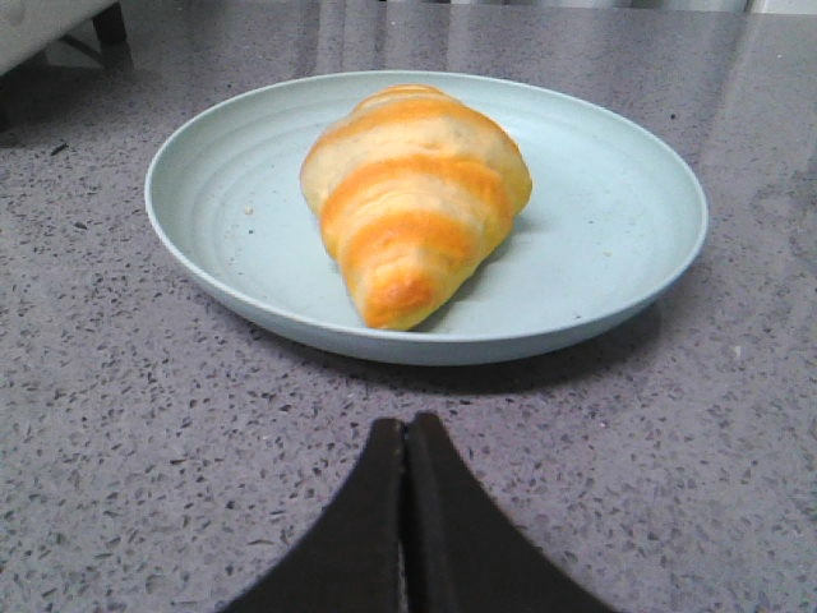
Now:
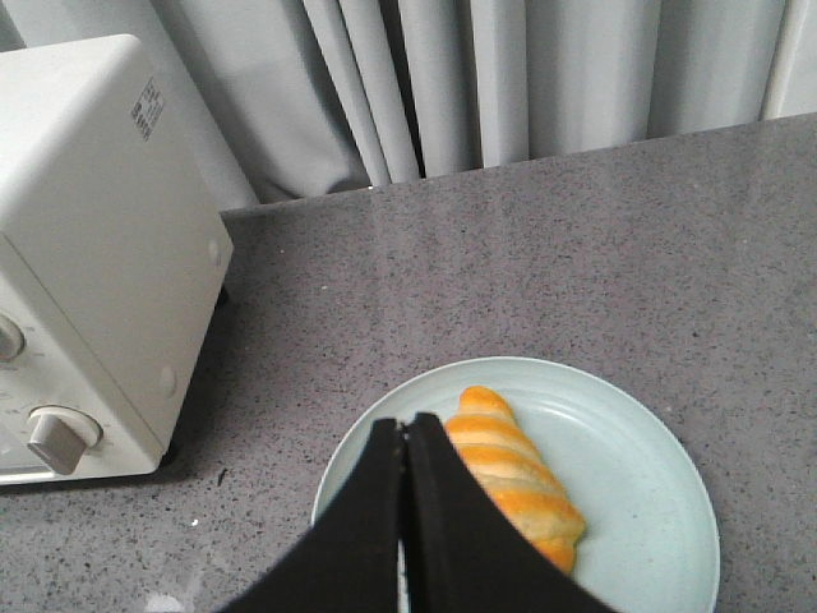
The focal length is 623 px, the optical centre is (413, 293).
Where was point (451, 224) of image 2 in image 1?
[408, 28]
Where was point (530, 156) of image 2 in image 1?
[504, 4]
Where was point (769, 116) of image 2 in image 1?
[754, 10]
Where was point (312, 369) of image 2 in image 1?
[210, 93]
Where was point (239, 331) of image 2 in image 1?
[129, 60]
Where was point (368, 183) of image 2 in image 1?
[321, 2]
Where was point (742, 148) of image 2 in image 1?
[727, 22]
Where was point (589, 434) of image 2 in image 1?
[543, 159]
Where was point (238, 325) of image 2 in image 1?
[130, 57]
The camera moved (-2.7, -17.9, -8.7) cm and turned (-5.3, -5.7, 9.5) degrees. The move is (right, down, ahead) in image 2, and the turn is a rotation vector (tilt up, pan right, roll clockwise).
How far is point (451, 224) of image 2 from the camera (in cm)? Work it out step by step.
Match in image 1: (408, 28)
Lens distortion: small
Corrected for the turn = (408, 28) rotated by (5.3, 5.7, -9.5) degrees = (420, -44)
Shift in y = -44 − 224 = -268 px
Pixels from centre = -44 − 293 = -337 px
Depth = (focal length × move down − pixels from centre × move ahead) ÷ shift = (623 × (-17.9) − (-337) × (-8.7)) ÷ (-268) = (-11151.7 − 2931.9) ÷ (-268) = -14083.6 ÷ (-268) = 52.6 cm
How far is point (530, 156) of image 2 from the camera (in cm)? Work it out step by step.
Match in image 1: (504, 4)
Lens distortion: small
Corrected for the turn = (504, 4) rotated by (5.3, 5.7, -9.5) degrees = (517, -92)
Shift in y = -92 − 156 = -248 px
Pixels from centre = -92 − 293 = -385 px
Depth = (focal length × move down − pixels from centre × move ahead) ÷ shift = (623 × (-17.9) − (-385) × (-8.7)) ÷ (-248) = (-11151.7 − 3349.5) ÷ (-248) = -14501.2 ÷ (-248) = 58.5 cm
